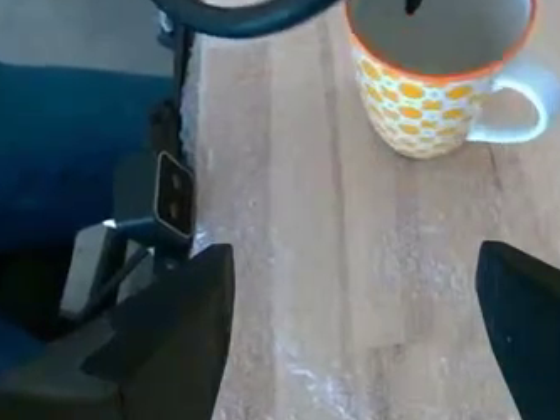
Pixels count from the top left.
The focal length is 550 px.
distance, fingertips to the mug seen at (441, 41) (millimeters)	184
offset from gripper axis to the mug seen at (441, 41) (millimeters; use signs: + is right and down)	50, -25
